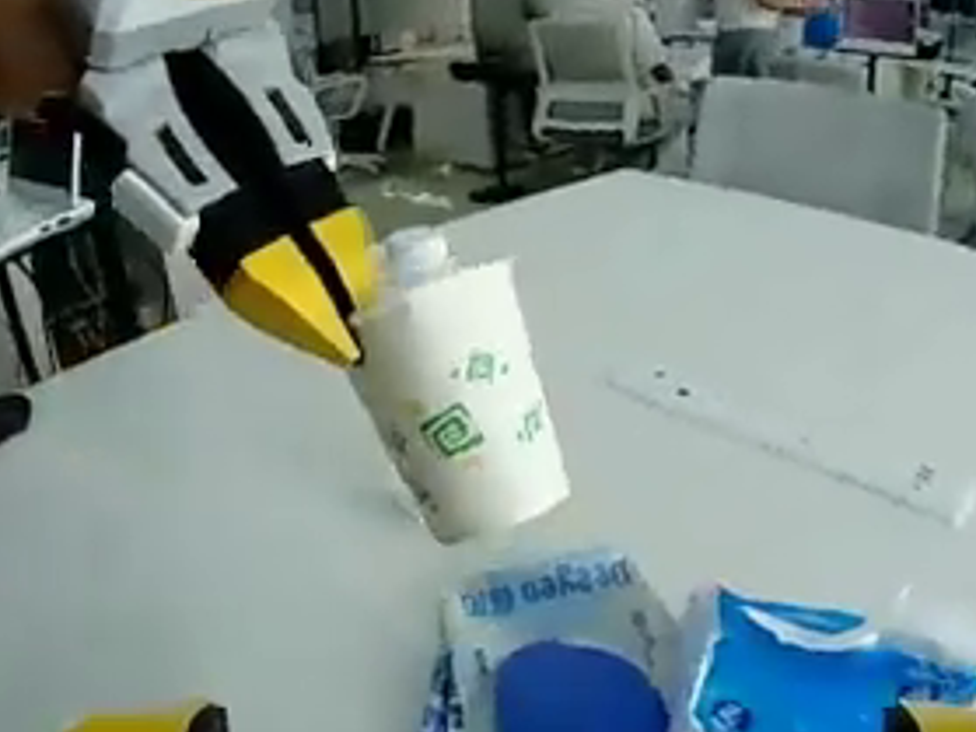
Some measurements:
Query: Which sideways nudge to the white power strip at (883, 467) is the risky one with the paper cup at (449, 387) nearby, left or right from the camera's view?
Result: Left.
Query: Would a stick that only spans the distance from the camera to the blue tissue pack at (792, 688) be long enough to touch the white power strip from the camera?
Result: No.
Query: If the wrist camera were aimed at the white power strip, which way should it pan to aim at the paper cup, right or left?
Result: Left.
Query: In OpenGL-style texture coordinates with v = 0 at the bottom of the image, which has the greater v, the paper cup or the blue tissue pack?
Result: The paper cup.
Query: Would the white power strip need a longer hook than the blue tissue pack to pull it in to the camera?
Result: Yes.
